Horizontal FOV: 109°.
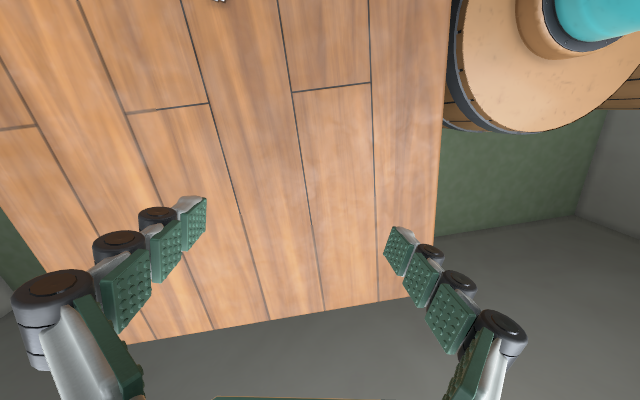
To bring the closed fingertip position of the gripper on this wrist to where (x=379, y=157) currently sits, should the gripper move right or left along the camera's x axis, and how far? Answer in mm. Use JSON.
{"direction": "right", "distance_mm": 112}

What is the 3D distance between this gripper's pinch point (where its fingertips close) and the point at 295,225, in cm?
27.7

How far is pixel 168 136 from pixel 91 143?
110 mm

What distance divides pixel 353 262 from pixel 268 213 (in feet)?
0.64

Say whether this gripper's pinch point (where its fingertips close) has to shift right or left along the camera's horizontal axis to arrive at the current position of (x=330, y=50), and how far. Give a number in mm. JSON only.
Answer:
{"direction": "right", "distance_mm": 26}

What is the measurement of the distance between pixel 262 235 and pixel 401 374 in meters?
0.69

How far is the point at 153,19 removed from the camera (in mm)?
295

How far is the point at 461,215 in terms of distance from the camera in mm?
1367

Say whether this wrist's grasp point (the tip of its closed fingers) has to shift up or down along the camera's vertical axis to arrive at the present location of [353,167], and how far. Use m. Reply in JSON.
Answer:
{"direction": "up", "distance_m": 0.073}

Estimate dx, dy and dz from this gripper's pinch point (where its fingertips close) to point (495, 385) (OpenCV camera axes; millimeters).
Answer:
(64, 38, -79)

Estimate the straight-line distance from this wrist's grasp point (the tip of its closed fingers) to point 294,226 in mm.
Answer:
278

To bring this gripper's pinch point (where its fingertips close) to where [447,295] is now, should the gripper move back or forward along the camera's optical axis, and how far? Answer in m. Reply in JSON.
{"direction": "back", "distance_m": 0.050}

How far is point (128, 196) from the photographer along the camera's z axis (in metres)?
0.37

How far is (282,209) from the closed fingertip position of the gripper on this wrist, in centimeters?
26.5

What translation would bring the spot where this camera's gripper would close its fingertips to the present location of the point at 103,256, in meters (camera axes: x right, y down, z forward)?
(-0.063, 0.001, -0.069)

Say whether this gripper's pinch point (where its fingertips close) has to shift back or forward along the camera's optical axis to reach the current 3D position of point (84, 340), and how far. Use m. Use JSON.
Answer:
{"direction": "back", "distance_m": 0.096}

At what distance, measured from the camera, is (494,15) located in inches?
14.21

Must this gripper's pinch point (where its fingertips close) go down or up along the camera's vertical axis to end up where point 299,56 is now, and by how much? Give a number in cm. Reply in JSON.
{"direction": "up", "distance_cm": 21.9}

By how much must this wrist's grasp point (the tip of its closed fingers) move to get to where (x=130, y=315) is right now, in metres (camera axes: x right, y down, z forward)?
(-0.054, 0.022, -0.068)

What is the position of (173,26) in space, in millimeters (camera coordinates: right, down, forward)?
(-190, -225, 299)
